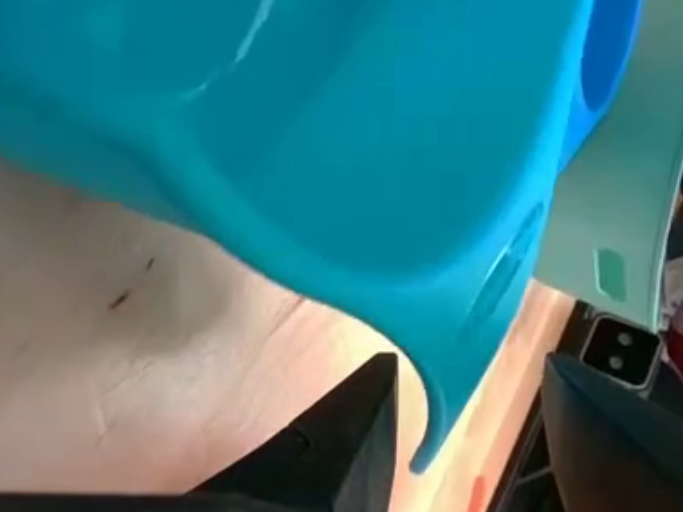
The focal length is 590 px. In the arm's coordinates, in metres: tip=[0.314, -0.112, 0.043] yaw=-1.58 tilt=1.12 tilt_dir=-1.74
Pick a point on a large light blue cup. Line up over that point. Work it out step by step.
Large light blue cup: pixel (314, 96)
Going straight down, the gripper lands at: (285, 321)
Gap right in the image ~ -0.007 m (measured in the arm's xy plane; from this camera angle, the point appears right of the landing spot)
Gap up in the image ~ 0.050 m
Image right, in the arm's axes = (cos(yaw), sin(yaw)) = (cos(-1.58), sin(-1.58)) = (-0.009, -1.000)
Image up, in the arm's axes = (-sin(yaw), cos(yaw)) = (1.000, -0.009)
Move = gap right * image right + gap up * image up = -0.007 * (-0.009, -1.000) + 0.050 * (1.000, -0.009) = (0.050, 0.007) m
New position = tip + move = (0.314, -0.112) + (0.050, 0.007) = (0.364, -0.105) m
Length of the move = sqrt(0.050**2 + 0.007**2) = 0.050 m
Lined up before the move (within 0.02 m)? 0.050 >= 0.02, so no
